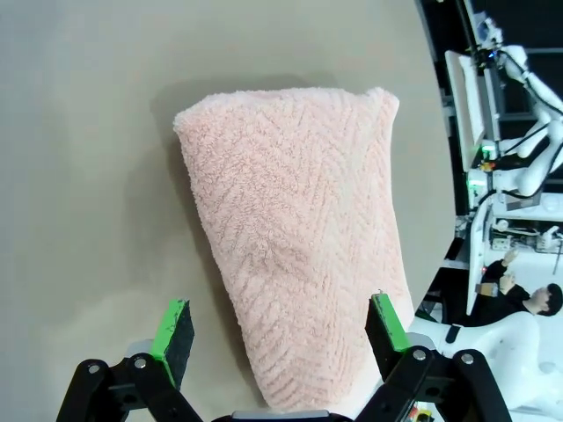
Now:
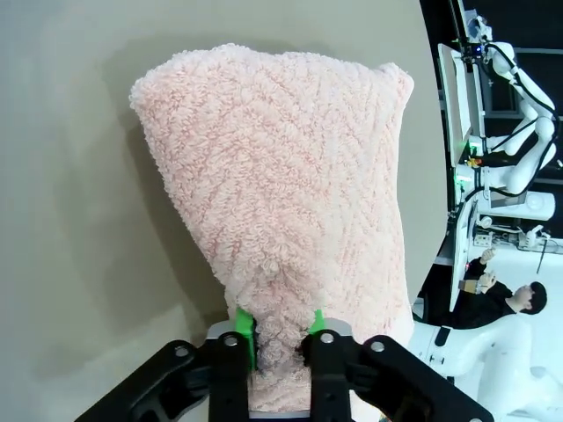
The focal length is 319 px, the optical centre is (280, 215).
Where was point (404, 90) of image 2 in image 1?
[389, 110]
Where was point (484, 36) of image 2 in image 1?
[493, 39]
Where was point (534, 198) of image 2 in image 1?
[550, 199]
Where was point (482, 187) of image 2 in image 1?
[494, 191]
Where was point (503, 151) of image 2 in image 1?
[516, 154]
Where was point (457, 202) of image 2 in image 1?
[471, 206]
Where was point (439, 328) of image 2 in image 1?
[450, 326]
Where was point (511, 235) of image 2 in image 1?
[529, 237]
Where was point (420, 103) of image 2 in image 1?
[420, 113]
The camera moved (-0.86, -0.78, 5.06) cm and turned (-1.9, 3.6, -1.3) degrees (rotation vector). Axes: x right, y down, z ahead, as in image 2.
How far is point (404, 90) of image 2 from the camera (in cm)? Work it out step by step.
Same point in image 1: (389, 110)
Lens distortion: too large to triangulate
Depth ~ 17.8 cm
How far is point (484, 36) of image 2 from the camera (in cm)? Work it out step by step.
Same point in image 1: (493, 39)
Lens distortion: too large to triangulate
Depth ~ 274.3 cm
